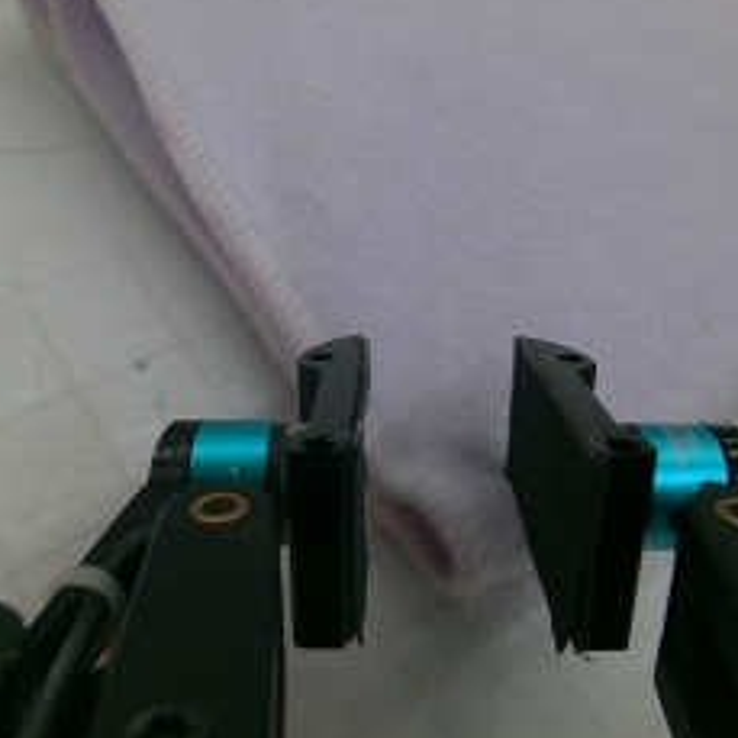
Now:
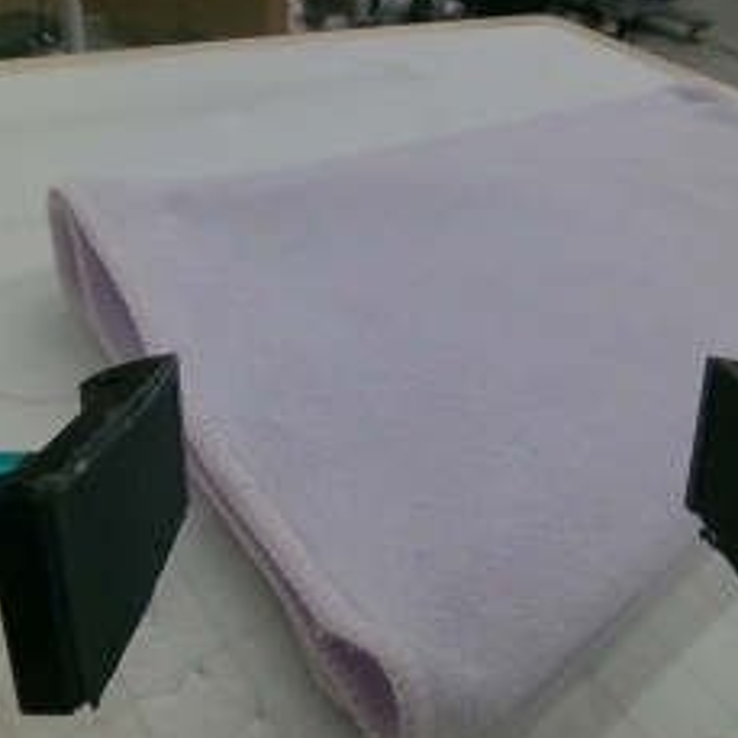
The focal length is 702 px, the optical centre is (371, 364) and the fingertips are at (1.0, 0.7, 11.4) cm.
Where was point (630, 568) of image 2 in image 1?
[733, 379]
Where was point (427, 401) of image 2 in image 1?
[484, 176]
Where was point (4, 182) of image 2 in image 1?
out of view
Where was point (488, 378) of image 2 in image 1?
[555, 156]
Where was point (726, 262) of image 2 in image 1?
out of view
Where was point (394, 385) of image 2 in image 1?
[447, 153]
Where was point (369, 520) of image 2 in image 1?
[419, 308]
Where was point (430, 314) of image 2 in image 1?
[485, 75]
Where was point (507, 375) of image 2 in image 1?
[578, 154]
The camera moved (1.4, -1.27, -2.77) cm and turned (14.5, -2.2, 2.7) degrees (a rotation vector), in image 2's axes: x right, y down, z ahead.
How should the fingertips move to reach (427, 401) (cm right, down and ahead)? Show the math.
Same point in image 1: (484, 176)
Lens distortion: small
Corrected for the turn = (484, 176) rotated by (-14.5, 2.2, -2.7) degrees = (503, 352)
Disparity in x = 503 - 427 = 76 px
Pixels from centre = 503 - 371 = 132 px
Depth = (focal length · move right - pixels from centre · move ahead) / disparity = (702 · 1.4 - 132 · (-2.77)) / 76 = (982.8 - (-365.64)) / 76 = 1348.44 / 76 = 17.7 cm
Right of the camera = (x - centre x) · depth / focal length = (427 - 371) · 17.7 / 702 = 1.4 cm
Down from the camera = (y - centre y) · depth / focal length = (401 - 364) · 17.7 / 702 = 0.9 cm
From the fingertips = (right, down, depth) - fingertips = (1.4, 0.9, 17.7) - (1.0, 0.7, 11.4) = (0.4, 0.2, 6.3) cm
If I closed now, would that point be between the fingertips? no
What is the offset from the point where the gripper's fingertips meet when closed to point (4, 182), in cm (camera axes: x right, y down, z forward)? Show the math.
Same point in image 1: out of view, so can't triangulate
Depth by eye ≈ 26.1 cm
Right of the camera = (x - centre x) · depth / focal length = (4 - 371) · 26.1 / 702 = -13.6 cm
Down from the camera = (y - centre y) · depth / focal length = (182 - 364) · 26.1 / 702 = -6.8 cm
From the fingertips = (right, down, depth) - fingertips = (-13.6, -6.8, 26.1) - (1.0, 0.7, 11.4) = (-14.6, -7.5, 14.7) cm
If I closed now, would that point be between the fingertips? no
